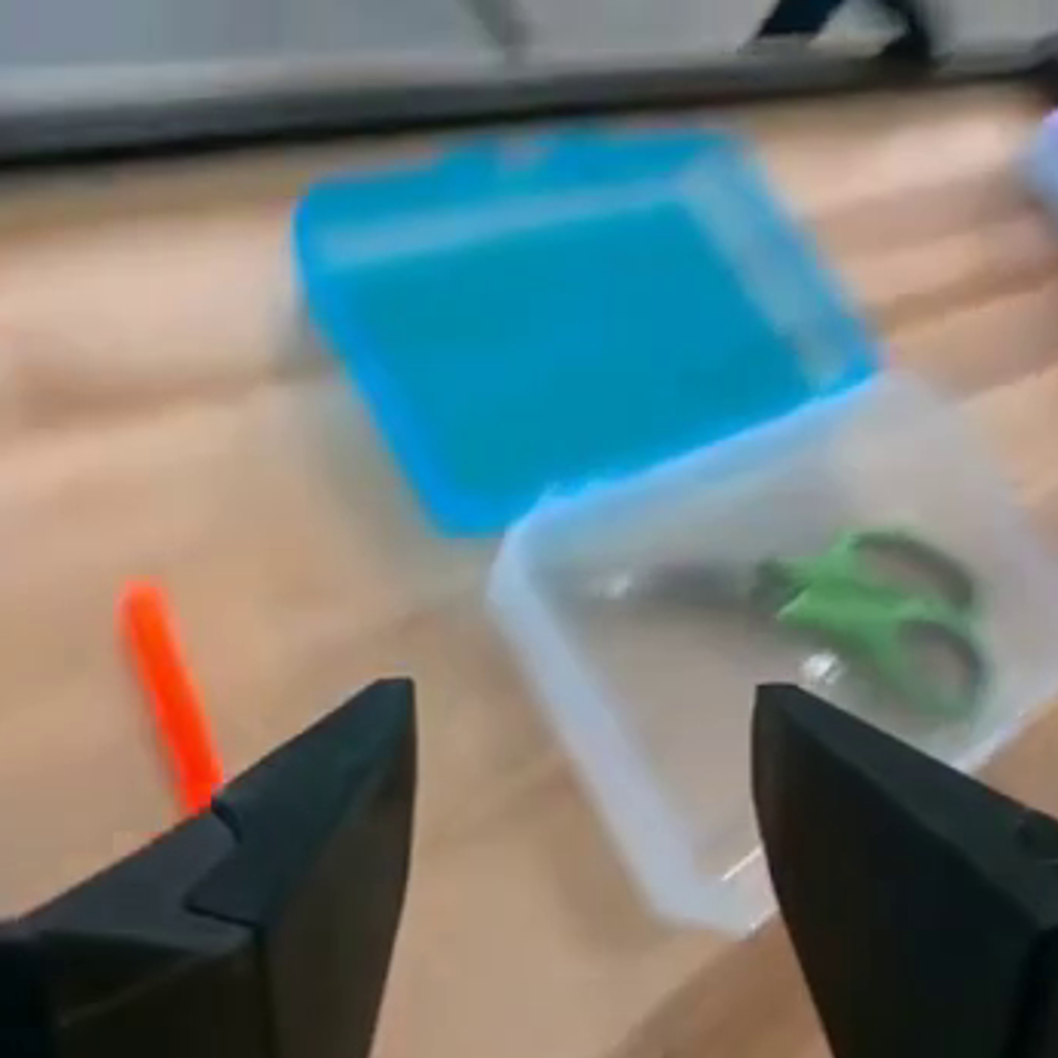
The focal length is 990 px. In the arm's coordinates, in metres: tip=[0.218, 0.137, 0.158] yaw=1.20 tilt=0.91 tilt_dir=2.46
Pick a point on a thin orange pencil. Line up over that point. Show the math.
Thin orange pencil: at (194, 765)
Spot straight below the gripper: (297, 945)
Error right in the image: about -0.034 m
Error up in the image: about 0.043 m
Image right, in the arm's axes = (cos(yaw), sin(yaw)) = (cos(1.20), sin(1.20)) = (0.362, 0.932)
Image up, in the arm's axes = (-sin(yaw), cos(yaw)) = (-0.932, 0.362)
Move = error right * image right + error up * image up = -0.034 * (0.362, 0.932) + 0.043 * (-0.932, 0.362) = (-0.052, -0.016) m
New position = tip + move = (0.218, 0.137) + (-0.052, -0.016) = (0.166, 0.121) m
Distance to move = sqrt((-0.052)^2 + (-0.016)^2) = 0.054 m
Already lined up (within 0.02 m)? 0.054 >= 0.02, so no
